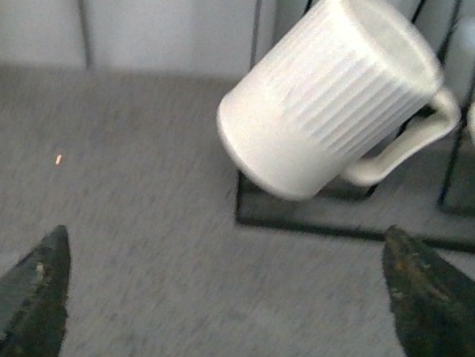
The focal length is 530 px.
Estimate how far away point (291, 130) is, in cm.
27.1
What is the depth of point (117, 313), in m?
0.315
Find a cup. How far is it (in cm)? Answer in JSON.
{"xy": [352, 71], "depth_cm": 24.5}
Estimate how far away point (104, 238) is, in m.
0.355
